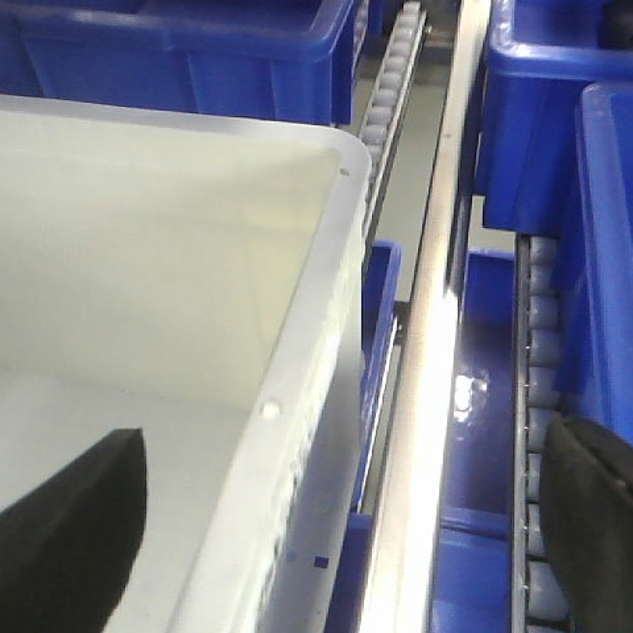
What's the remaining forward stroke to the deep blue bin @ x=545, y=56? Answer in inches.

~15.1 inches

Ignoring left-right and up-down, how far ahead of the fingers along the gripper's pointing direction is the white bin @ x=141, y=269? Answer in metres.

~0.240 metres

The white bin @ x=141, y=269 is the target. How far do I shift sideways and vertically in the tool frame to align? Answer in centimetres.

left 11.3 centimetres, down 4.5 centimetres

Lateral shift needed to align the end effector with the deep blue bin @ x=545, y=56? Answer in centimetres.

right 14.0 centimetres

